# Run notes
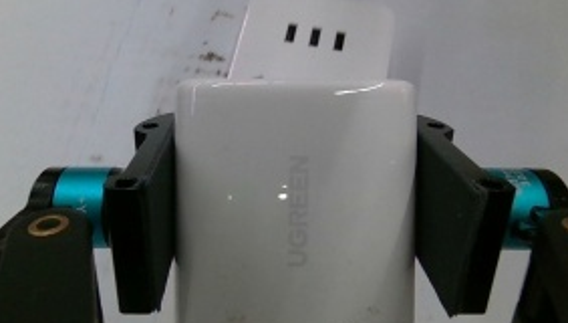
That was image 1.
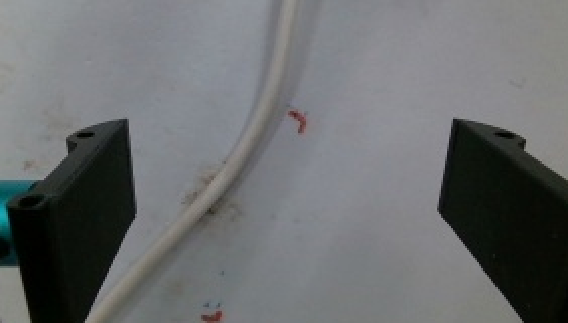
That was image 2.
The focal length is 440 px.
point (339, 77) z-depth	7.8 inches.
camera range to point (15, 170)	7.2 inches.
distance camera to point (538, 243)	3.2 inches.
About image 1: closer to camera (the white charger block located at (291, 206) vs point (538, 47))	The white charger block located at (291, 206).
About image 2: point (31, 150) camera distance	7.2 inches.
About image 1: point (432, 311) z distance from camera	9.1 inches.
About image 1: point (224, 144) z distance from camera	2.8 inches.
